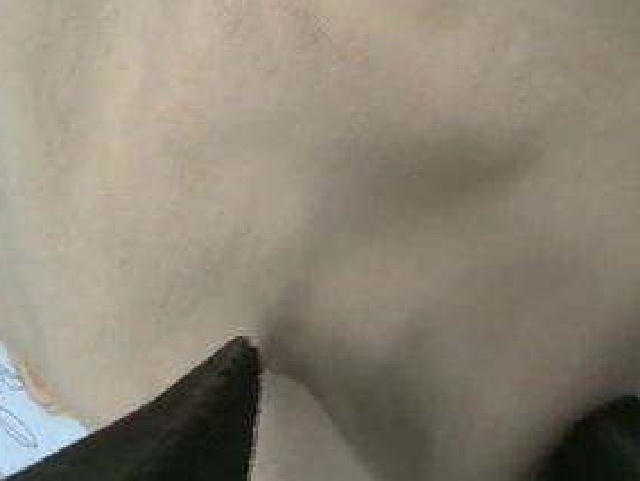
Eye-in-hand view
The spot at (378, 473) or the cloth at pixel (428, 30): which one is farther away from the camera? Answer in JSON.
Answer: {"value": "spot at (378, 473)"}
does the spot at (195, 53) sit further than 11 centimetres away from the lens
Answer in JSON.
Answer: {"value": true}
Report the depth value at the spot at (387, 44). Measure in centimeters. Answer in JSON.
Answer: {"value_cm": 12}
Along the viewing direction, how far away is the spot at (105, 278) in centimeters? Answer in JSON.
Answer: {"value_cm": 16}
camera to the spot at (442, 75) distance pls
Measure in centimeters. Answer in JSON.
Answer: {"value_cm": 12}
